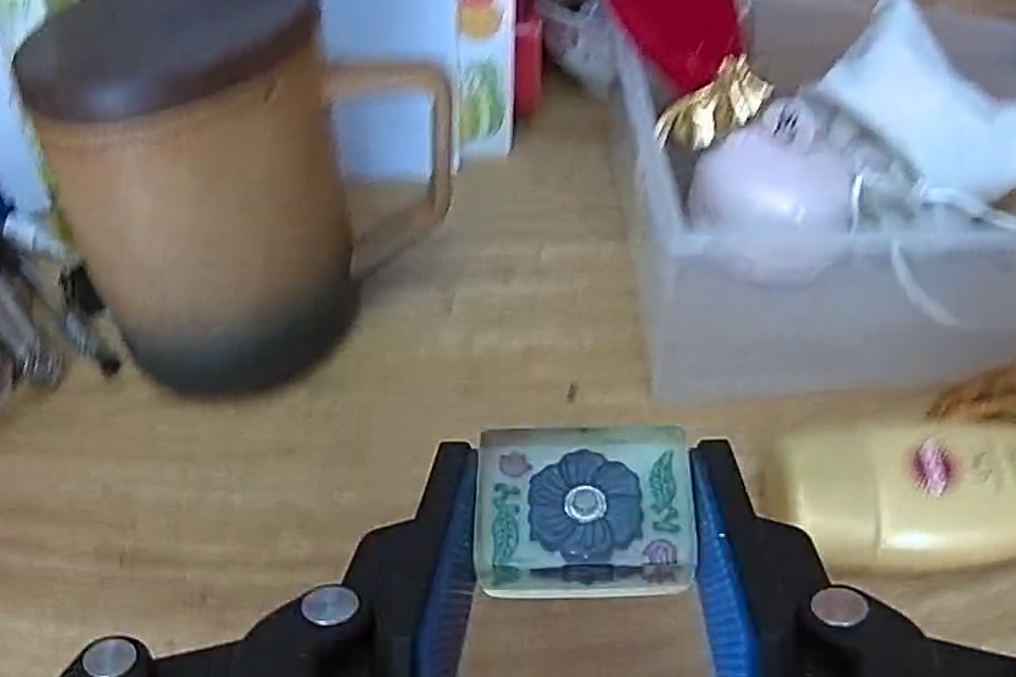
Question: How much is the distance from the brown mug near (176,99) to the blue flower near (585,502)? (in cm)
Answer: 12

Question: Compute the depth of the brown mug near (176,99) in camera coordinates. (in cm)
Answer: 15

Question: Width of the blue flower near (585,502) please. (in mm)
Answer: 17

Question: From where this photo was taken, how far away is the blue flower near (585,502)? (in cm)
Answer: 11

